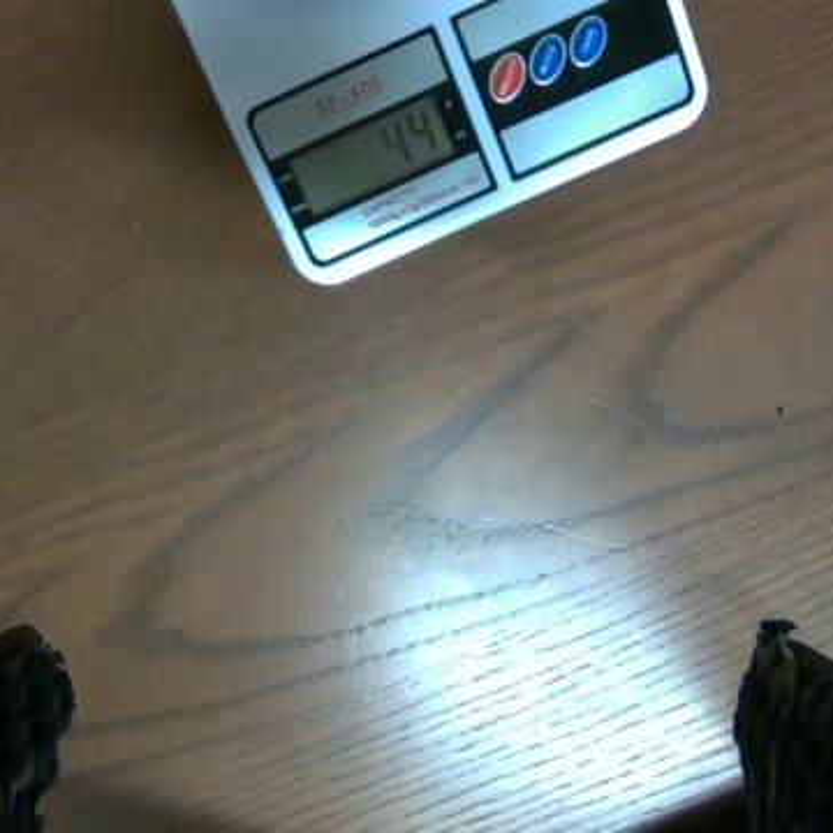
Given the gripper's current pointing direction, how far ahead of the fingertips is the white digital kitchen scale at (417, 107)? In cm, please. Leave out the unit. 19.5
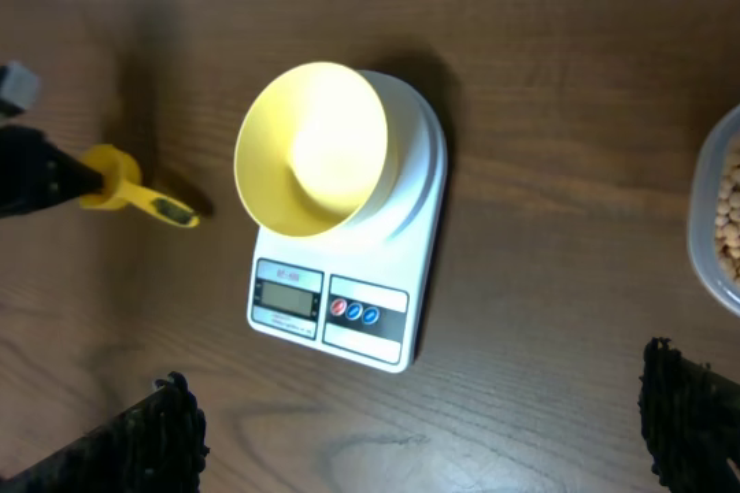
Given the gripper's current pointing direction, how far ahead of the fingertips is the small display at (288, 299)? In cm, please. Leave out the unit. 23.8
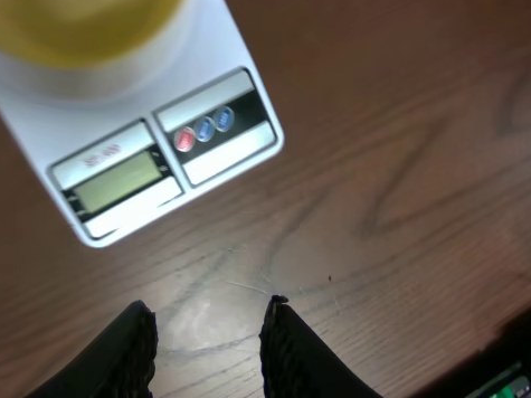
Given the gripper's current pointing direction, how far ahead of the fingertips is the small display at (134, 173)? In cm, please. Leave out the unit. 14.2
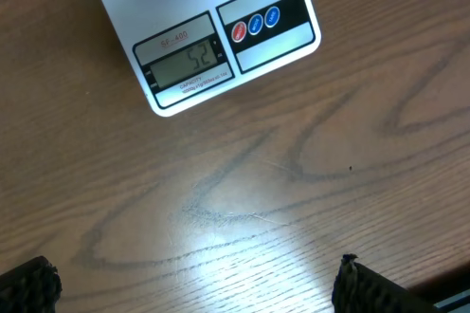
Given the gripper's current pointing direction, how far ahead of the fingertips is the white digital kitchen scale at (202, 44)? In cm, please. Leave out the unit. 19.5
